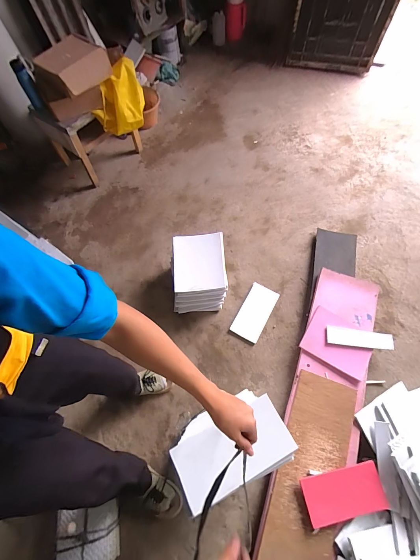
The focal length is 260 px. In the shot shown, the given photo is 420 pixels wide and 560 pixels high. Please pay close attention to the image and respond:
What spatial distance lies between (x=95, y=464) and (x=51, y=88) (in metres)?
1.515

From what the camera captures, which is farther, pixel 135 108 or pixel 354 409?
pixel 135 108

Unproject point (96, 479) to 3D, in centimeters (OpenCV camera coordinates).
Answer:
(-26.8, 47.1, 61.4)

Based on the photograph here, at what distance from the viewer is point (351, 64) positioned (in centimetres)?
194.7

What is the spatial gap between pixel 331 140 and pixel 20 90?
183.2 cm

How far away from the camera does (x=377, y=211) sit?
4.844 feet

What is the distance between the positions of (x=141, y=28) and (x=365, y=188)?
180.6cm

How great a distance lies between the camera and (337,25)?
1767 mm

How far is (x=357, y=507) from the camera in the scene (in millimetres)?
846

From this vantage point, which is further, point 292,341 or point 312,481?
point 292,341

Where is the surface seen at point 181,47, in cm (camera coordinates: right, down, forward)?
(-22.4, -180.3, 201.2)

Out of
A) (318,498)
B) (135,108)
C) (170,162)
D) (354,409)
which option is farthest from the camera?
(170,162)

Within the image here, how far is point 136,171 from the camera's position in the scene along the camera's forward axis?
1609mm

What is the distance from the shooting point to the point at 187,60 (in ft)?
6.675

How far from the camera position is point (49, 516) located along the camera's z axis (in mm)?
1055

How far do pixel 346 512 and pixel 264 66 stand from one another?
101.13 inches

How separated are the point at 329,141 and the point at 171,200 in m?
1.103

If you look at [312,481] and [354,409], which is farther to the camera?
[354,409]

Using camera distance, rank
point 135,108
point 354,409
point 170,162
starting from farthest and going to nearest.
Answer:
point 170,162
point 135,108
point 354,409

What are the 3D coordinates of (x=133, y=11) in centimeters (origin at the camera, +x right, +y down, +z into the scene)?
(-48.4, -170.7, 164.8)

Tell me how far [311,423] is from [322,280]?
60.8 centimetres

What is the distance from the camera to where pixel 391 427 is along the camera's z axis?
942 millimetres

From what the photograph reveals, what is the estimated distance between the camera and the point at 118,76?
4.150ft
